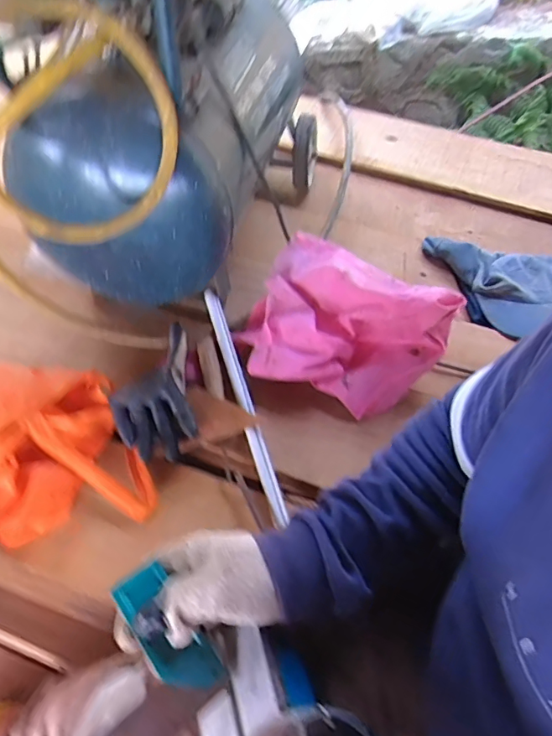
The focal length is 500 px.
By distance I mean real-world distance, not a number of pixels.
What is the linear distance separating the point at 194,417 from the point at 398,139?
0.86 metres

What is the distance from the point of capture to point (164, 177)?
0.55 m

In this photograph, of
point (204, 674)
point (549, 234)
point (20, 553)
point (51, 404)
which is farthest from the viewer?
point (549, 234)

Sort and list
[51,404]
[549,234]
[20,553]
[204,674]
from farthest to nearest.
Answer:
[549,234]
[51,404]
[20,553]
[204,674]

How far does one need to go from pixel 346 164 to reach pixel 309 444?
0.65 metres

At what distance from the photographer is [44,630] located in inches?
29.03

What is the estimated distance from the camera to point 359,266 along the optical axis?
29.26 inches

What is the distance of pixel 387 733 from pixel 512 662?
0.588 feet

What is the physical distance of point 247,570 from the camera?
37.0 centimetres

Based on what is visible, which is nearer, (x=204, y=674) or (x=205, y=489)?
(x=204, y=674)

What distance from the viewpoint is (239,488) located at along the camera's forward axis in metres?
0.67

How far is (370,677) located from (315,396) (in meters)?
0.37

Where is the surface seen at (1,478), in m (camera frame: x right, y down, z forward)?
(-0.347, 0.139, 0.635)

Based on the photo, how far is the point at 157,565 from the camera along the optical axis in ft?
1.29

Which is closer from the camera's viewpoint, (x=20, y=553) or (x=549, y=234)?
(x=20, y=553)

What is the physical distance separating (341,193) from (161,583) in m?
0.82

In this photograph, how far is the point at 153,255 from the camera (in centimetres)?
62.4

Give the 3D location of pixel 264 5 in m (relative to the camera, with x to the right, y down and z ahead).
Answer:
(-0.021, -0.658, 0.911)

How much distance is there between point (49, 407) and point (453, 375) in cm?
60.5

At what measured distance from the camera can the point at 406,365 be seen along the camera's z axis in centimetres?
70.6

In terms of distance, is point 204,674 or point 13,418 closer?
point 204,674

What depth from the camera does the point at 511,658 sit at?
11.44 inches

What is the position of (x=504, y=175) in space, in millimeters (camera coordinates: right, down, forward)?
(485, -409, 1066)
